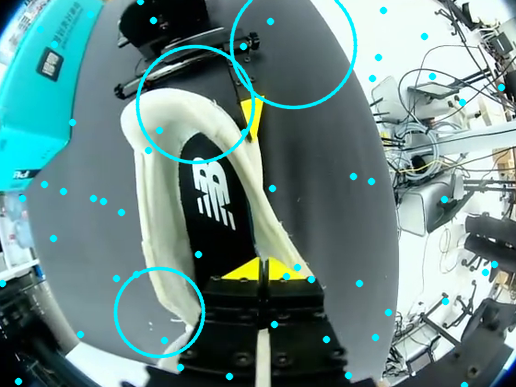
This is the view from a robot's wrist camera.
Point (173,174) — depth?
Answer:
around 13.6 cm
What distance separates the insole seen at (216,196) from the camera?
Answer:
around 14.6 cm
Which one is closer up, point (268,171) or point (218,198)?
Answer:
point (218,198)
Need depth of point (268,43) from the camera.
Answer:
around 18.1 cm
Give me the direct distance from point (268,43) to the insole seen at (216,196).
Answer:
around 18.9 cm
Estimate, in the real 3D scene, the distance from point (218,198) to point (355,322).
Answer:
around 24.2 cm
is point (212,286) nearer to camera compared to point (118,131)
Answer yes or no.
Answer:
yes
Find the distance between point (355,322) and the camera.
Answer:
around 19.7 cm
